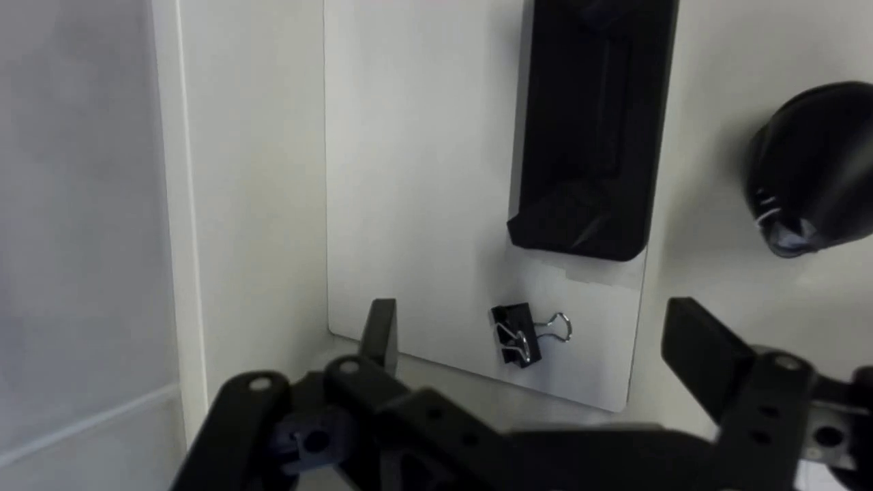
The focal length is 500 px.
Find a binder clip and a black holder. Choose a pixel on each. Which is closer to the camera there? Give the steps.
Binder clip: pixel (516, 328), depth: about 26.6 cm
Black holder: pixel (601, 43), depth: about 21.7 cm
Comparison: 21.7 < 26.6
Answer: black holder
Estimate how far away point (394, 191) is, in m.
0.300
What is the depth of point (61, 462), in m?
0.236
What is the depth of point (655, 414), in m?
0.255
